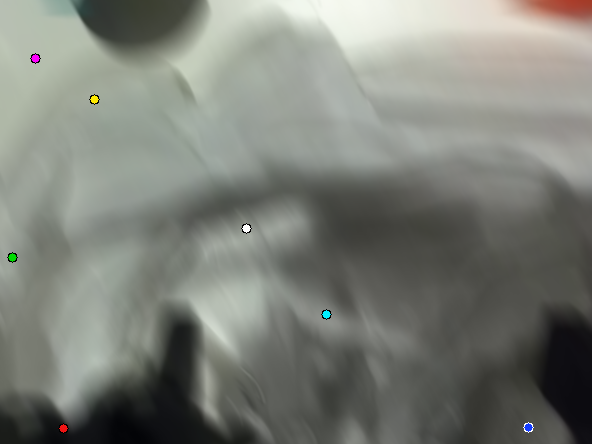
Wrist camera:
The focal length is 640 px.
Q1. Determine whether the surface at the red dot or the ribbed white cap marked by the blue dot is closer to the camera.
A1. The surface at the red dot

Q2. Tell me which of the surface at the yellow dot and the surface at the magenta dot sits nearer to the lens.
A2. The surface at the yellow dot

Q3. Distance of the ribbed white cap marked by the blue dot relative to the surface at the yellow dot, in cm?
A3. 17.8 cm

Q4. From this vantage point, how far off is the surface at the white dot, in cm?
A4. 23.7 cm

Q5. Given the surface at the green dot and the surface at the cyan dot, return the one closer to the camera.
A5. The surface at the green dot

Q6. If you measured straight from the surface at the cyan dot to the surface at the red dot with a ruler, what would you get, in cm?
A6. 14.6 cm

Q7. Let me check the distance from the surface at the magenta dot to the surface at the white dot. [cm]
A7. 10.4 cm

